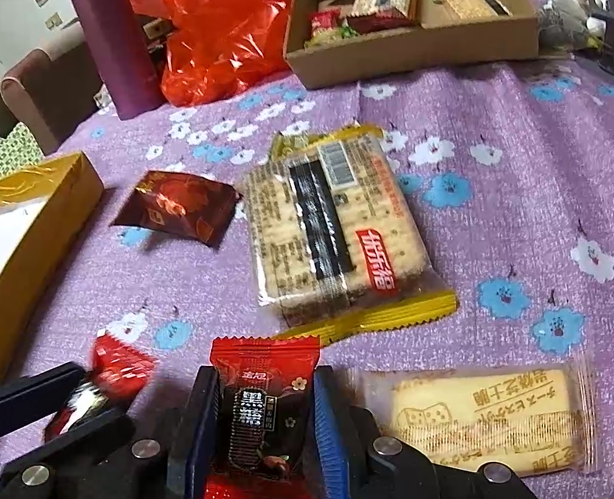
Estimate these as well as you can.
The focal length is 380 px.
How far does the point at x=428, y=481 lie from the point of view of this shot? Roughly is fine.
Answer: 64 millimeters
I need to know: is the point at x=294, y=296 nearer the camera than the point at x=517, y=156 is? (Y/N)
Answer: Y
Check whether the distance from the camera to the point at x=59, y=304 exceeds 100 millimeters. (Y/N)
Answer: Y
